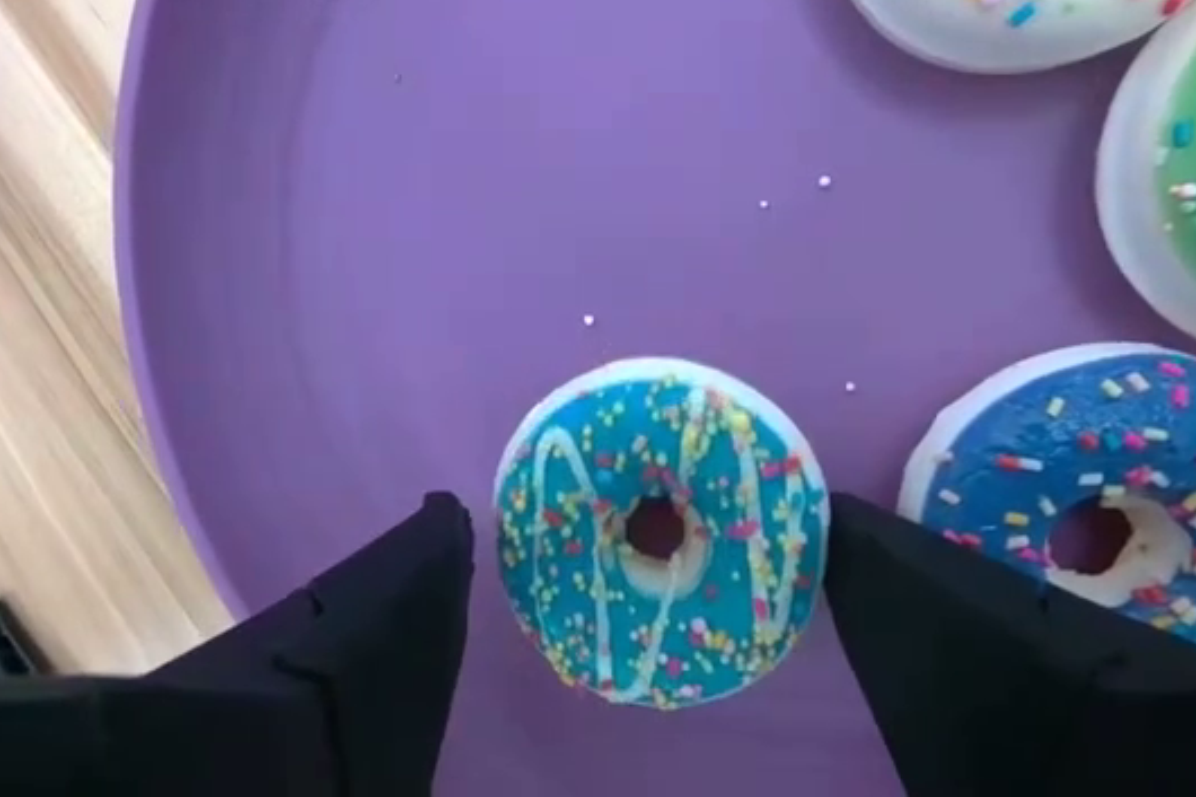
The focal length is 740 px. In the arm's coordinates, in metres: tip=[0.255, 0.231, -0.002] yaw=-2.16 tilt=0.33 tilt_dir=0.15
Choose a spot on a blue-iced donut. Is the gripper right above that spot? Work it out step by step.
Blue-iced donut: at (1091, 527)
Where the gripper would land: (656, 521)
Offset right in the picture ≈ 0.056 m
Offset up in the picture ≈ 0.005 m
Picture right, in the arm's axes = (cos(yaw), sin(yaw)) = (cos(-2.16), sin(-2.16)) = (-0.556, -0.831)
Picture up, in the arm's axes = (-sin(yaw), cos(yaw)) = (0.831, -0.556)
Move = offset right · picture right + offset up · picture up = 0.056 · (-0.556, -0.831) + 0.005 · (0.831, -0.556) = (-0.027, -0.049) m
New position = tip + move = (0.255, 0.231) + (-0.027, -0.049) = (0.228, 0.182) m
Distance to move = √((-0.027)² + (-0.049)²) = 0.056 m
Lined up (within 0.02 m)? 0.056 ≥ 0.02, so no
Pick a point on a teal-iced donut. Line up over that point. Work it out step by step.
Teal-iced donut: at (657, 533)
Where the gripper would land: (656, 521)
Offset right in the picture ≈ 0.001 m
Offset up in the picture ≈ 0.001 m
Picture right, in the arm's axes = (cos(yaw), sin(yaw)) = (cos(-2.16), sin(-2.16)) = (-0.556, -0.831)
Picture up, in the arm's axes = (-sin(yaw), cos(yaw)) = (0.831, -0.556)
Move = offset right · picture right + offset up · picture up = 0.001 · (-0.556, -0.831) + 0.001 · (0.831, -0.556) = (0.000, -0.001) m
New position = tip + move = (0.255, 0.231) + (0.000, -0.001) = (0.255, 0.230) m
Distance to move = √(0.000² + (-0.001)²) = 0.001 m
Lined up before the move (within 0.02 m)? 0.001 < 0.02, so yes
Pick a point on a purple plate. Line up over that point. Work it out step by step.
Purple plate: at (373, 233)
Where the gripper would land: (656, 521)
Offset right in the picture ≈ -0.043 m
Offset up in the picture ≈ 0.043 m
Picture right, in the arm's axes = (cos(yaw), sin(yaw)) = (cos(-2.16), sin(-2.16)) = (-0.556, -0.831)
Picture up, in the arm's axes = (-sin(yaw), cos(yaw)) = (0.831, -0.556)
Move = offset right · picture right + offset up · picture up = -0.043 · (-0.556, -0.831) + 0.043 · (0.831, -0.556) = (0.060, 0.012) m
New position = tip + move = (0.255, 0.231) + (0.060, 0.012) = (0.315, 0.243) m
Distance to move = √(0.060² + 0.012²) = 0.061 m
Lined up before the move (within 0.02 m)? 0.061 ≥ 0.02, so no
